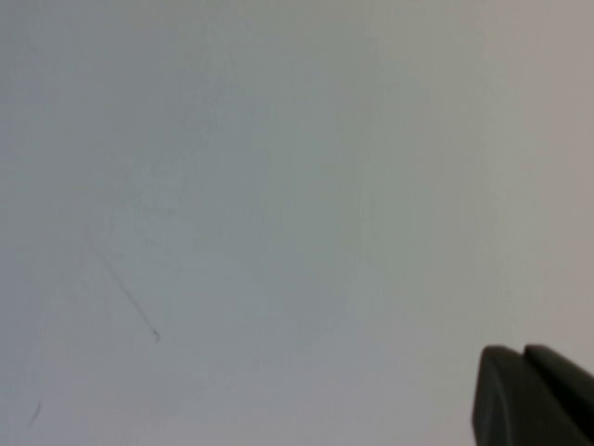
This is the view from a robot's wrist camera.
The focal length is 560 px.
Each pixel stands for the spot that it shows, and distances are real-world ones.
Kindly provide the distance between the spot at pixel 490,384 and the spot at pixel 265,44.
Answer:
28.1 centimetres
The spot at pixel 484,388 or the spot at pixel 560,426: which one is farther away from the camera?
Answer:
the spot at pixel 484,388
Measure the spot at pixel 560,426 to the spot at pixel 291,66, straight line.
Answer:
29.5 centimetres
